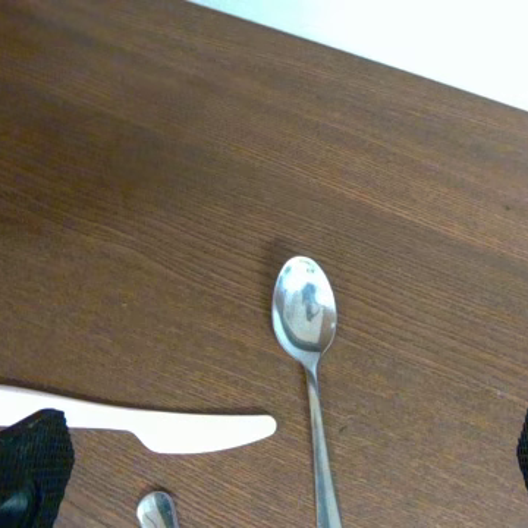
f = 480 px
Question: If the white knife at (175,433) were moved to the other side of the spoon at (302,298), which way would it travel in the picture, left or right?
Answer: Right.

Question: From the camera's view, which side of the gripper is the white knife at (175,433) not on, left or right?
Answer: Right.

